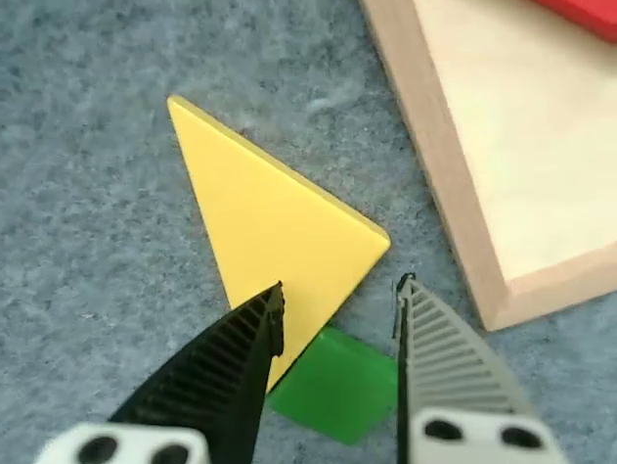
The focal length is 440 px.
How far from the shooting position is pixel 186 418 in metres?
0.082

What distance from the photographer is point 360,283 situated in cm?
14.0

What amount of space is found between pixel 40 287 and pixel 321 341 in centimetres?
9.2

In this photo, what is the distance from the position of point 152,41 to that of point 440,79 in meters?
0.074

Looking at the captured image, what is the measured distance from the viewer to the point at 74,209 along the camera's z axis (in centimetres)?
13.2

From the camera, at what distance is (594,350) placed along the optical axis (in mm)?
148

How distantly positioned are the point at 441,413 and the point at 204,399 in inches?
1.75

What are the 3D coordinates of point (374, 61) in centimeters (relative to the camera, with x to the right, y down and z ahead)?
(1.7, -4.4, 11.3)

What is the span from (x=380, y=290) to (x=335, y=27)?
7.7cm

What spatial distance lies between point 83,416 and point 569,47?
196 mm

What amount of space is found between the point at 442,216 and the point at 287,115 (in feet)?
0.167

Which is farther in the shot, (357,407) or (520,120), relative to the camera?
(357,407)

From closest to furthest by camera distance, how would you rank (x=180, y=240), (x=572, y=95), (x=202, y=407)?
(x=202, y=407)
(x=572, y=95)
(x=180, y=240)

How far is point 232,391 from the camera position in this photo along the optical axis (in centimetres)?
9.0

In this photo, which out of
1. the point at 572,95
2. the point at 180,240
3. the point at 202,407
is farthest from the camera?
the point at 180,240

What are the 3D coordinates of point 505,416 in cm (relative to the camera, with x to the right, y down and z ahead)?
(3.4, 3.2, 7.6)

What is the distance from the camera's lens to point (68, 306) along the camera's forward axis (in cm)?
14.6

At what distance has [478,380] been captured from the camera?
0.086 meters

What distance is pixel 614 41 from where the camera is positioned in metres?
0.103

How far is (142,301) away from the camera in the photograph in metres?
0.144

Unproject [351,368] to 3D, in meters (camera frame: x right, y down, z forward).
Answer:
(0.014, 0.044, 0.142)

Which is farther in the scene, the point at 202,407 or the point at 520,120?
the point at 520,120

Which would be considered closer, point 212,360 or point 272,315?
point 212,360
